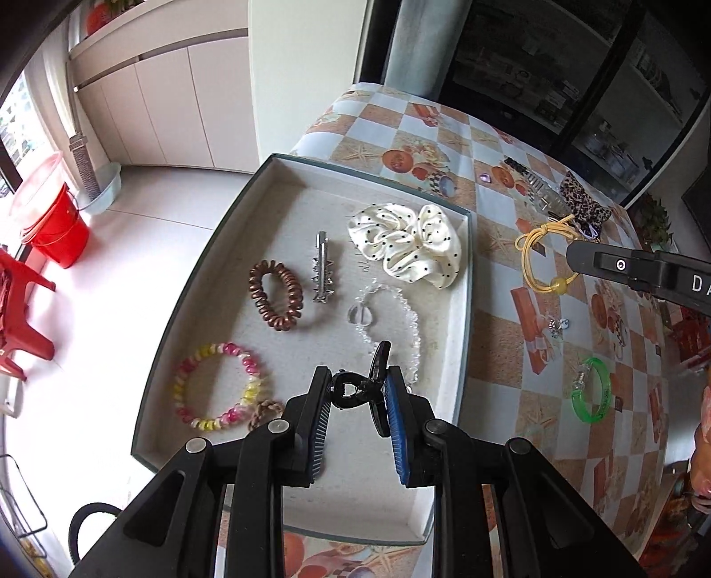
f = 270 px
### State whether the tray at (x=294, y=197) lies to the right or left of the white dotted scrunchie as seen in the image.
Left.

### Please say whether the white dotted scrunchie is narrow enough for gripper fingers that open to 4 centimetres. Write 1 for yes and 0 for no.
0

### Along the camera's axes, how far is it from the silver clip at (x=322, y=266) to the white dotted scrunchie at (x=416, y=245) in each of left/right, up/down and forward/back? Give it in cm.
7.6 centimetres right; 1.6 centimetres up; 0.6 centimetres back.

